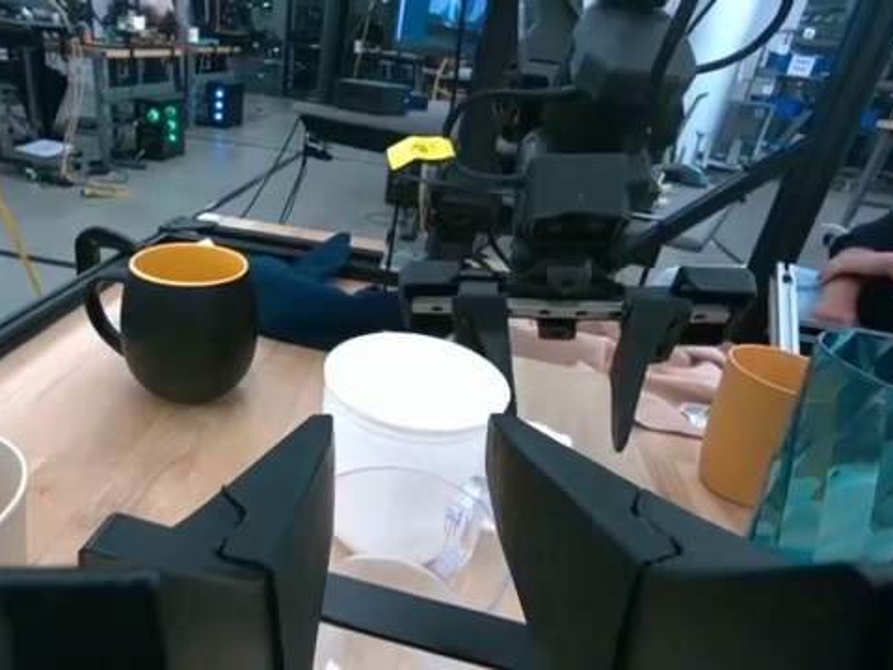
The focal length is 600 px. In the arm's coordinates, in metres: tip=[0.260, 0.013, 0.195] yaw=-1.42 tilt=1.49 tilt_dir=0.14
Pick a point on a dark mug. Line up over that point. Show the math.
Dark mug: pixel (186, 341)
Where the gripper would land: below the picture
Error right in the picture ≈ -0.118 m
Error up in the picture ≈ 0.304 m
Picture right, in the arm's axes = (cos(yaw), sin(yaw)) = (cos(-1.42), sin(-1.42)) = (0.150, -0.989)
Picture up, in the arm's axes = (-sin(yaw), cos(yaw)) = (0.989, 0.150)
Move = error right * picture right + error up * picture up = -0.118 * (0.150, -0.989) + 0.304 * (0.989, 0.150) = (0.283, 0.162) m
Goal = tip + move = (0.260, 0.013) + (0.283, 0.162) = (0.543, 0.175) m
Distance to move = sqrt(0.283^2 + 0.162^2) = 0.326 m
Already lined up (within 0.02 m)? 0.326 >= 0.02, so no
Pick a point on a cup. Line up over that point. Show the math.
Cup: pixel (759, 384)
Where the gripper would land: below the picture
Error right in the picture ≈ 0.278 m
Error up in the picture ≈ 0.266 m
Picture right, in the arm's axes = (cos(yaw), sin(yaw)) = (cos(-1.42), sin(-1.42)) = (0.150, -0.989)
Picture up, in the arm's axes = (-sin(yaw), cos(yaw)) = (0.989, 0.150)
Move = error right * picture right + error up * picture up = 0.278 * (0.150, -0.989) + 0.266 * (0.989, 0.150) = (0.305, -0.235) m
Goal = tip + move = (0.260, 0.013) + (0.305, -0.235) = (0.565, -0.222) m
Distance to move = sqrt(0.305^2 + (-0.235)^2) = 0.385 m
Already lined up (within 0.02 m)? 0.385 >= 0.02, so no
